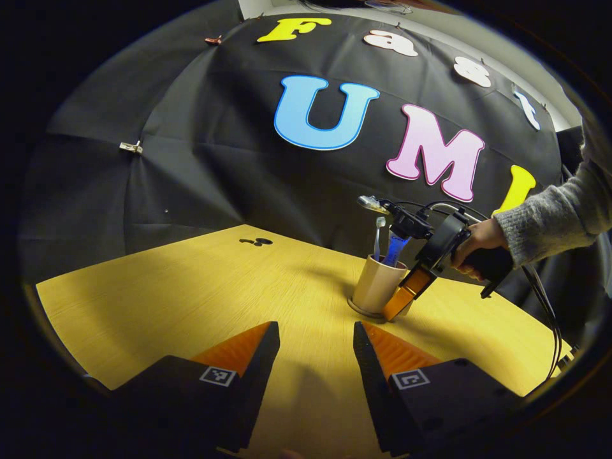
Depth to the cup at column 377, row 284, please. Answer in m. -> Around 0.324 metres.
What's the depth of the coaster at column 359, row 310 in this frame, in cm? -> Roughly 33.8 centimetres.
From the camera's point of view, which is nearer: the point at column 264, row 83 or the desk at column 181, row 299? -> I'd say the desk at column 181, row 299.
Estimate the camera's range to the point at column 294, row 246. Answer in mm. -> Depth: 668 millimetres.
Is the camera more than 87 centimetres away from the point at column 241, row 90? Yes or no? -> No
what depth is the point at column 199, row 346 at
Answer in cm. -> Around 16.8 centimetres.
